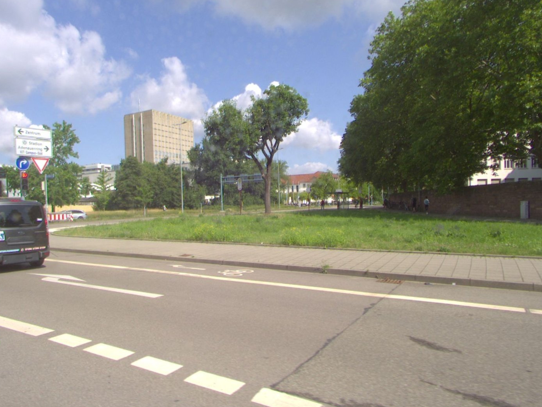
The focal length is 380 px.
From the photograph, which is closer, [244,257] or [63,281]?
[63,281]

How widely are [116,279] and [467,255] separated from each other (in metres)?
8.84

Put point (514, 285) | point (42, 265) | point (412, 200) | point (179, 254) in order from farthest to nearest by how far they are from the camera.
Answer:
point (412, 200), point (179, 254), point (42, 265), point (514, 285)

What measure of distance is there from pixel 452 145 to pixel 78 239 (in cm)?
2596

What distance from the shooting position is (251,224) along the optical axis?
772 inches

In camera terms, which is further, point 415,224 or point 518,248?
point 415,224

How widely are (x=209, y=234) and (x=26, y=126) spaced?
10.6m

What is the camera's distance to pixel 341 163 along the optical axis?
5961 centimetres

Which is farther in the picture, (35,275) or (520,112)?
(520,112)

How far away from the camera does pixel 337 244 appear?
12320 millimetres

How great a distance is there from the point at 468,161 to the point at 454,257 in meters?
24.9

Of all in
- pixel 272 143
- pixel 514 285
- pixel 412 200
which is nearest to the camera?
pixel 514 285

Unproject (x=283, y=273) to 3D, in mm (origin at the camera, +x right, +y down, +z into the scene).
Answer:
(271, 1607, 9183)

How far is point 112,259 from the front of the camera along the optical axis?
11.6 metres

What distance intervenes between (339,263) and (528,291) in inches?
152

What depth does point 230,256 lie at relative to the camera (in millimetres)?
11211

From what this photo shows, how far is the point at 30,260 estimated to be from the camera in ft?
31.5

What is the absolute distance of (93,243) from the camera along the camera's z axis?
599 inches

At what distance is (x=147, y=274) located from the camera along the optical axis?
8907 mm

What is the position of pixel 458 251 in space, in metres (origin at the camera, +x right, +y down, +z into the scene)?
(5.04, 1.24, 10.72)

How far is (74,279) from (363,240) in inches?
367

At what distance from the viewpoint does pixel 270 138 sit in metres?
31.1

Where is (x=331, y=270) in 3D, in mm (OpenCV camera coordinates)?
(1415, 1517, 9152)
